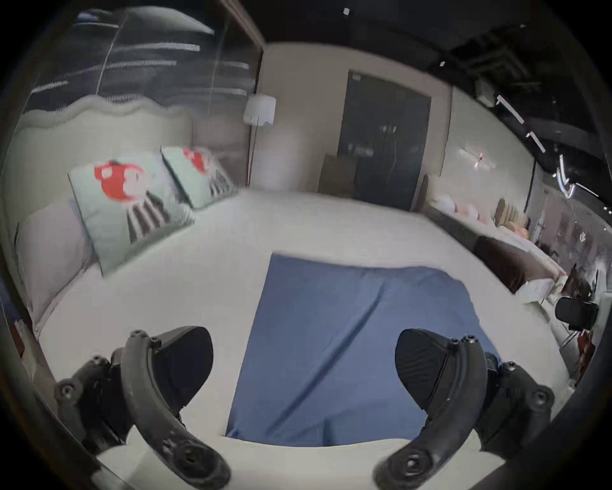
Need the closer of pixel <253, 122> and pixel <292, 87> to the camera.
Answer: Pixel <253, 122>.
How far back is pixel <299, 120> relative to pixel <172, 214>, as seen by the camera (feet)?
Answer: 5.8 ft.
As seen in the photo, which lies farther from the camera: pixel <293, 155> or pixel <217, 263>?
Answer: Pixel <293, 155>.
